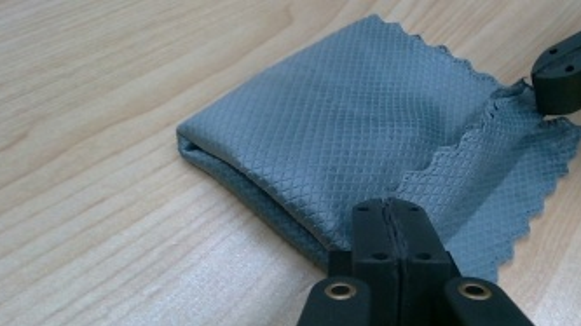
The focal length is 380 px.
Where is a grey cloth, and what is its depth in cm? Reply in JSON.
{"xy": [370, 119], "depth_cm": 13.8}
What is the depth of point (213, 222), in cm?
12.7
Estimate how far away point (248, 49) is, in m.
0.178
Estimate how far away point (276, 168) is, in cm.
10.7
